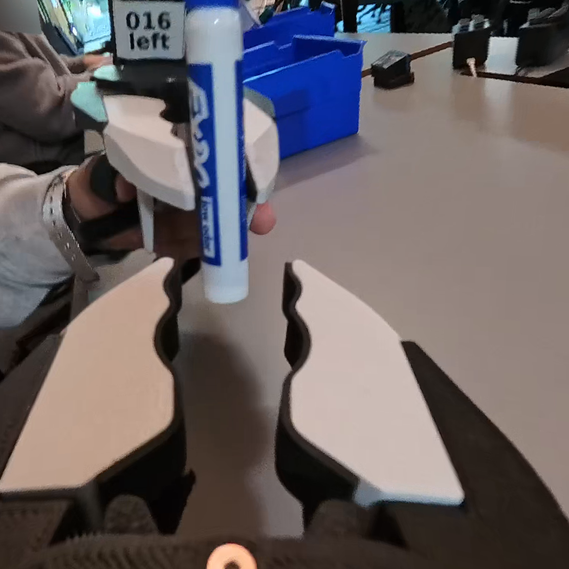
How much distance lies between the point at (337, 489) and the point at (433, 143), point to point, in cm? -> 47.0 centimeters
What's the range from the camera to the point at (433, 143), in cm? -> 47.3 centimeters
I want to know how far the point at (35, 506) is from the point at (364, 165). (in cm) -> 45.5 centimeters
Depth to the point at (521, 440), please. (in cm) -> 19.8 centimeters
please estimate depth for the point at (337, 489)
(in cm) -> 6.9 centimeters
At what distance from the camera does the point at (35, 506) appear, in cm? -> 5.7 centimeters
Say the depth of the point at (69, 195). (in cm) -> 25.0 centimeters
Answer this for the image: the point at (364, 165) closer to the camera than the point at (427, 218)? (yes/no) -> No
